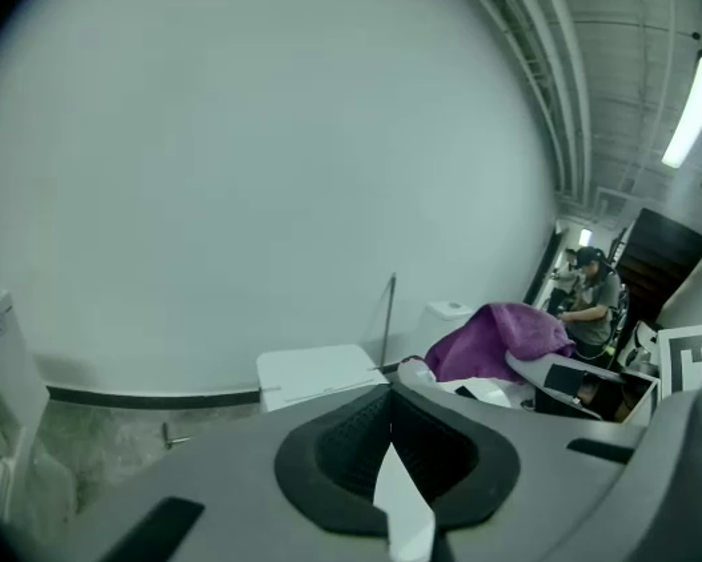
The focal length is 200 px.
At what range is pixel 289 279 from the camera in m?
0.87

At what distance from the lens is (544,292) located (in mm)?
2807

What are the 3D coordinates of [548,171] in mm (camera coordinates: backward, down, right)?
(-1655, -1463, 2452)

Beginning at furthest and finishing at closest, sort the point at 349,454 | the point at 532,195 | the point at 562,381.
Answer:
the point at 532,195 → the point at 562,381 → the point at 349,454

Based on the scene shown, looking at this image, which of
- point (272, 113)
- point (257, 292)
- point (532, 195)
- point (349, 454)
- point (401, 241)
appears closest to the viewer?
point (349, 454)

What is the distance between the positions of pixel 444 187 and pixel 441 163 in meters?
0.14

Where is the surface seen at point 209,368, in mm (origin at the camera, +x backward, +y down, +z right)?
(-827, 397, -671)

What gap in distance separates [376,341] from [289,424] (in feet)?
4.22

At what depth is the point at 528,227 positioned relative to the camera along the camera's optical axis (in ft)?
6.02

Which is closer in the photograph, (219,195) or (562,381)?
(562,381)

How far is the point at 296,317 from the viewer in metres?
0.95

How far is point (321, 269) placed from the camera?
3.018 feet

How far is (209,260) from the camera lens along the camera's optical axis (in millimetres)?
692

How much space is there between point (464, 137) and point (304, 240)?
1118 mm

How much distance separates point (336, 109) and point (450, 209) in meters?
0.88

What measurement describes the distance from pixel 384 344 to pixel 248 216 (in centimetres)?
111.0

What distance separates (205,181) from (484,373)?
34.06 inches

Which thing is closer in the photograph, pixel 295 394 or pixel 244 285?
pixel 295 394

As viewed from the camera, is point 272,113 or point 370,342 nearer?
point 272,113

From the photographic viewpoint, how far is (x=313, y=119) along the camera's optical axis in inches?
25.27

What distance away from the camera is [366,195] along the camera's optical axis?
87.1 centimetres

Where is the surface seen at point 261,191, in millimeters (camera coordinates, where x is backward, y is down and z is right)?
(-685, -322, -328)

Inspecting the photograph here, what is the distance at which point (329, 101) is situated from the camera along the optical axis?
0.63m
